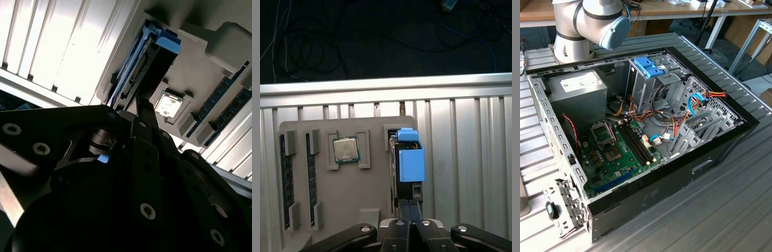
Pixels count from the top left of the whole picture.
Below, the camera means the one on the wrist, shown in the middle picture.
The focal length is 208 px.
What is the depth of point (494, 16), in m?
1.168
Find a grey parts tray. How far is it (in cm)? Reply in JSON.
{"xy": [364, 199], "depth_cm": 32.0}
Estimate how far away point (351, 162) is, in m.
0.317
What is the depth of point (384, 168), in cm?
31.9
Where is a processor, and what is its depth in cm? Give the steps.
Position in the image: (346, 150)
Edges: (344, 137), (348, 162)
Size in pixels = sqrt((348 - 344)**2 + (162 - 137)**2) = 25 px
Real size ~ 3.7 cm
Distance = focal length * real size / size in pixels = 208 * 3.7 / 25 = 30.8 cm
